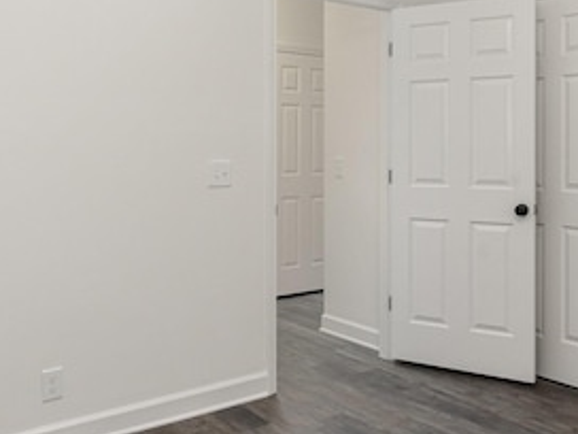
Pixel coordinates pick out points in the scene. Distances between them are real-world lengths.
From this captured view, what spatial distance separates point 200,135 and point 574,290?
2.08 m

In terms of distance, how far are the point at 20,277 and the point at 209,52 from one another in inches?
51.5

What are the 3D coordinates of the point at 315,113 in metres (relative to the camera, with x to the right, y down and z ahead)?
(0.25, -0.92, 6.02)

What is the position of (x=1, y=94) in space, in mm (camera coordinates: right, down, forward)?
(-1129, -485, 2741)

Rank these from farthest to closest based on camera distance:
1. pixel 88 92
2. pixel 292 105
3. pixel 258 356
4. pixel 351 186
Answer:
pixel 292 105 → pixel 351 186 → pixel 258 356 → pixel 88 92

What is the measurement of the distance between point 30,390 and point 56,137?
3.43 ft

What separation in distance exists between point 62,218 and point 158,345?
0.74m

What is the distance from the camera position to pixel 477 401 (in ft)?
11.0

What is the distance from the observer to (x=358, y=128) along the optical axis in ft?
14.0

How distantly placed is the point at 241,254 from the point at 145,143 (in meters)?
0.73

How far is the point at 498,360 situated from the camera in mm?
3620

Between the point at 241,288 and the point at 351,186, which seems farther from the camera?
the point at 351,186

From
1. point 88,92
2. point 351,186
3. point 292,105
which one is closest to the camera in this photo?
point 88,92

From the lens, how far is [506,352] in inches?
141

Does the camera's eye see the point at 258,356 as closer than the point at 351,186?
Yes

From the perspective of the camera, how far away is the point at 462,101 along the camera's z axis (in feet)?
11.9

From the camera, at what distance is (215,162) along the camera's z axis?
328cm

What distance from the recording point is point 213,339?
131 inches

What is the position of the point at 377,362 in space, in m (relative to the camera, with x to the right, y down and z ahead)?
(0.53, 0.85, 3.99)

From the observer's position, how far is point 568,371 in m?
3.53

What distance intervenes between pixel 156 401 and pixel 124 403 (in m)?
0.15

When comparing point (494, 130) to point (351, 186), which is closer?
point (494, 130)

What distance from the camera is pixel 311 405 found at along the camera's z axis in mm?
3362
